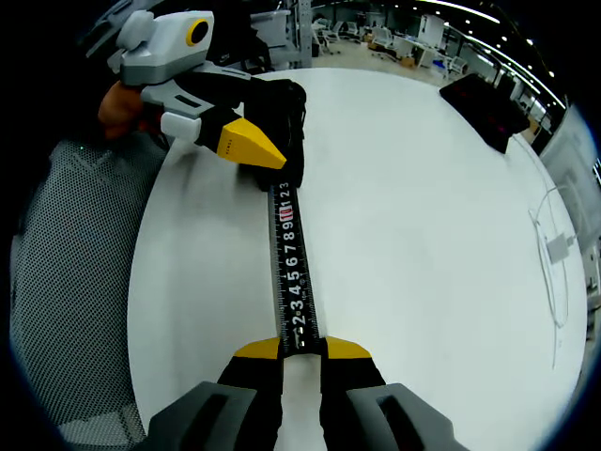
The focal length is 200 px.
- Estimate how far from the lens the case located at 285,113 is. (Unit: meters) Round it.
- 0.14 m.
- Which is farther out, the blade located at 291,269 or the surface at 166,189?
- The surface at 166,189.
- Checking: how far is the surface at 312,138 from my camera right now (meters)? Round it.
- 0.20 m.
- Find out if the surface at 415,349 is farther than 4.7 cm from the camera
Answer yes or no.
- Yes.
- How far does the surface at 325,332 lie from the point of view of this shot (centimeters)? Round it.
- 12 cm.
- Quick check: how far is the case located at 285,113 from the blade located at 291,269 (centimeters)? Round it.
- 12 cm.
